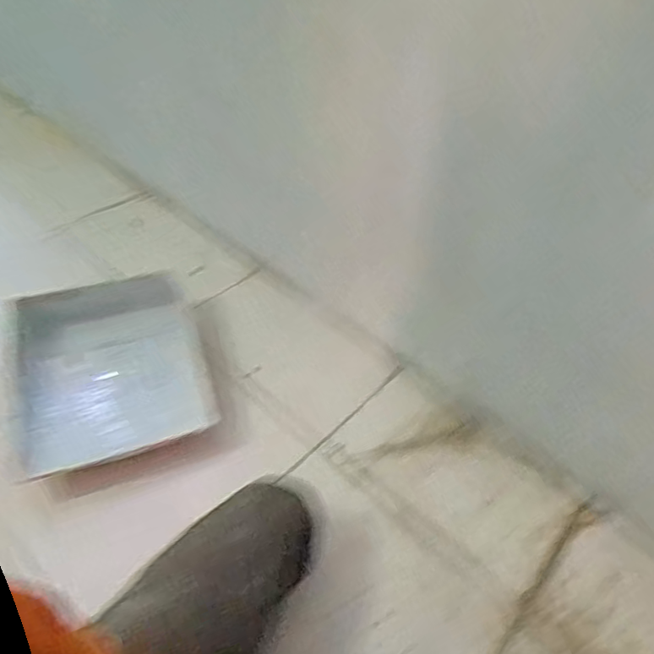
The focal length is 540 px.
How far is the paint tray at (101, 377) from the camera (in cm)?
94.1
